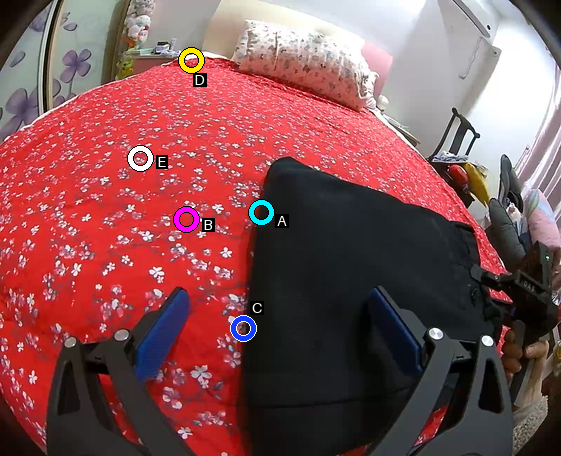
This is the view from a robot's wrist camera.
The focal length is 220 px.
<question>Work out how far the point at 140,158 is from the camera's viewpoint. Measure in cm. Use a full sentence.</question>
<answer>The range from the camera to the point at 140,158 is 20.1 centimeters.</answer>
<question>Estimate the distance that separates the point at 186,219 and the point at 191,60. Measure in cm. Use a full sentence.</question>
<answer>The direct distance between the point at 186,219 and the point at 191,60 works out to 112.9 centimeters.</answer>
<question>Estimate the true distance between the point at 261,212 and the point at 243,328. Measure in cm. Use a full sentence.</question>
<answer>The real-world distance between the point at 261,212 and the point at 243,328 is approximately 9.8 centimeters.</answer>
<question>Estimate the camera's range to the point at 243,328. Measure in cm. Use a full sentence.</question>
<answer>From the viewpoint of this photo, the point at 243,328 is 11.2 centimeters away.</answer>
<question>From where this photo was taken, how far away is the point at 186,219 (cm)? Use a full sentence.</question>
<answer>Seen from the camera, the point at 186,219 lies at a depth of 16.8 centimeters.</answer>
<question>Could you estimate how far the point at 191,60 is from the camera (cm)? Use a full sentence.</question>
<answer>Seen from the camera, the point at 191,60 lies at a depth of 78.6 centimeters.</answer>
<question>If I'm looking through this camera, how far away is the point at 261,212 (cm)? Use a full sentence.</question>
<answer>The distance between the lens and the point at 261,212 is 18.0 centimeters.</answer>
